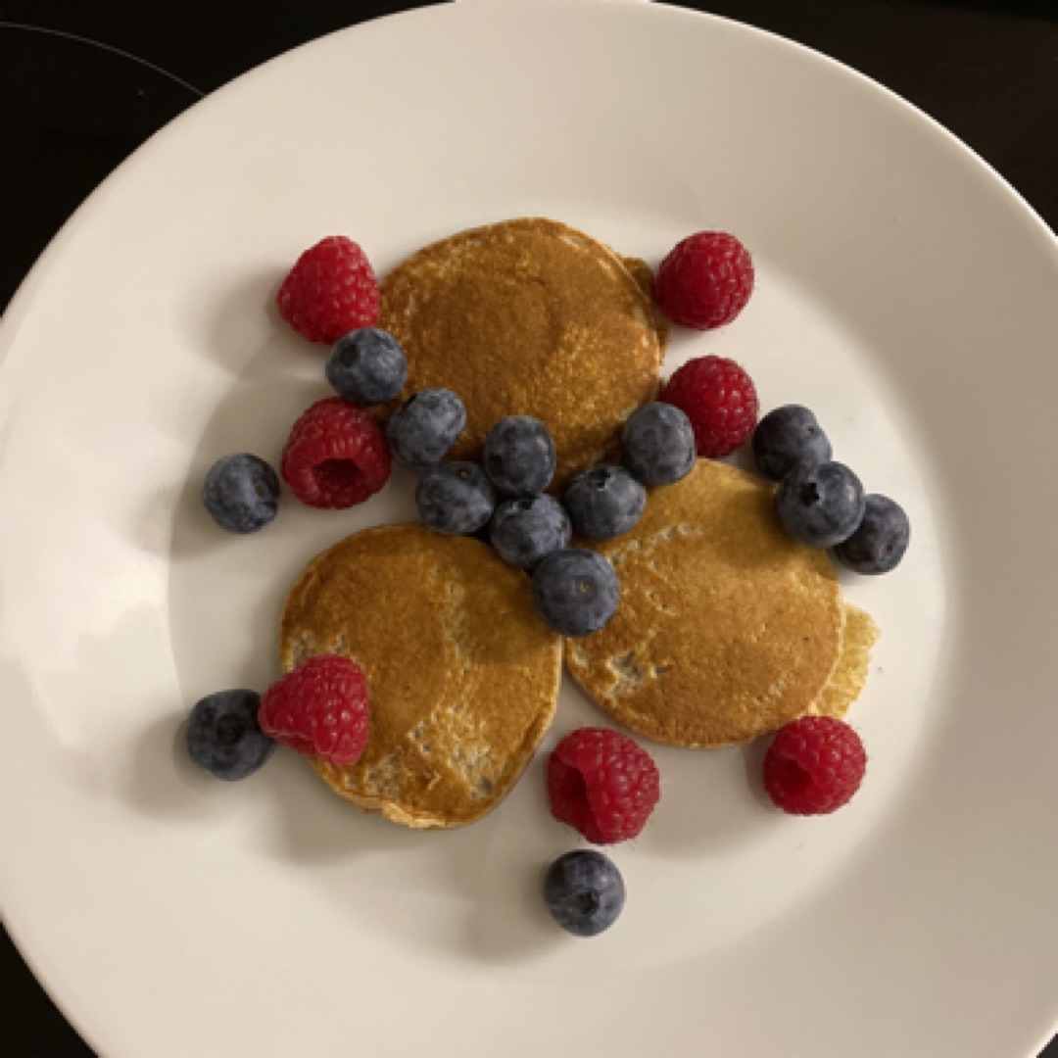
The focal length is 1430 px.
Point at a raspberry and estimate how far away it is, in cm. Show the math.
Position in the image: (602, 785)
Edges: (564, 739), (639, 831)
Apparent span = √((639 − 564)² + (831 − 739)²) = 119 px
Real span ≈ 2.4 cm
Distance = focal length × real span ÷ apparent span = 1430 × 2.4 ÷ 119 = 28.8 cm
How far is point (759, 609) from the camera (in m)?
0.300
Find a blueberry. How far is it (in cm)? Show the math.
Position in the image: (227, 735)
Edges: (218, 691), (237, 779)
Apparent span = √((237 − 218)² + (779 − 691)²) = 90 px
Real span ≈ 1.8 cm
Distance = focal length × real span ÷ apparent span = 1430 × 1.8 ÷ 90 = 28.6 cm
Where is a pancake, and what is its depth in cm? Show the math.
Position in the image: (430, 669)
Edges: (374, 529), (485, 812)
Apparent span = √((485 − 374)² + (812 − 529)²) = 304 px
Real span ≈ 6.3 cm
Distance = focal length × real span ÷ apparent span = 1430 × 6.3 ÷ 304 = 29.6 cm
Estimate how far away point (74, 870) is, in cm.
28.3
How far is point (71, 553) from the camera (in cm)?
29.0
